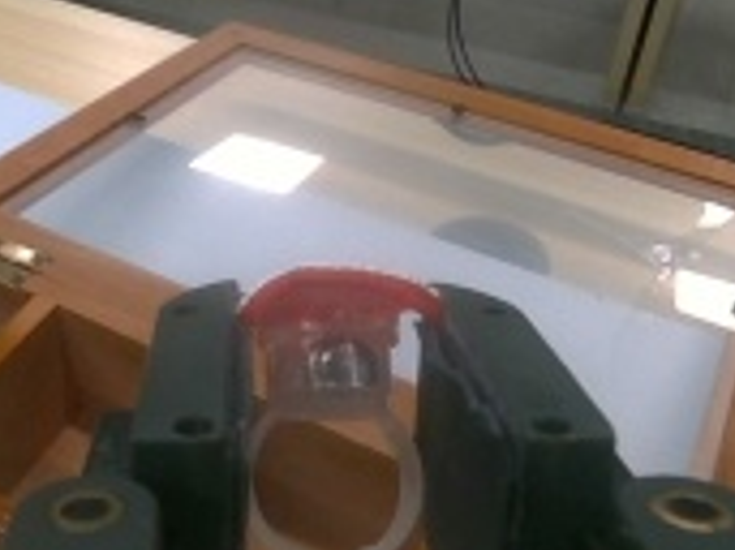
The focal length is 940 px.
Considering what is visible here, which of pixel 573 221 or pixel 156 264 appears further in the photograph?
pixel 573 221

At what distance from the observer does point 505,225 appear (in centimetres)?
33.6

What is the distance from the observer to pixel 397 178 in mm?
354

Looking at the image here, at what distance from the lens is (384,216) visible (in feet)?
1.112

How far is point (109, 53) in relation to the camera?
18.60 inches

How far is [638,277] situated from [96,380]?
0.177m

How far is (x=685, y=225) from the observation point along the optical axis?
0.337 m

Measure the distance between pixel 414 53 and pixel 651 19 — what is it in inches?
16.26

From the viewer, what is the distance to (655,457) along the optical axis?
0.253 m

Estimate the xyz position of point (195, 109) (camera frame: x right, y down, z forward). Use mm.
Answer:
(-69, -66, 367)

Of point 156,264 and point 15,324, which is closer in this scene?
point 15,324

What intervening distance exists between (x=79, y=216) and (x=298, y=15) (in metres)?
1.564

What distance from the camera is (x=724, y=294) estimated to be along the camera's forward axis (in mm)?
307

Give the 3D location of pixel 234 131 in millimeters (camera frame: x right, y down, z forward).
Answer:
(-53, -56, 363)

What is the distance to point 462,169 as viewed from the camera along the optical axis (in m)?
0.357

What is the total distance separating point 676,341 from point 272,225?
136 millimetres

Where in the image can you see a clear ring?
[328, 474]

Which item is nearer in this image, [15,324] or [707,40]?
[15,324]
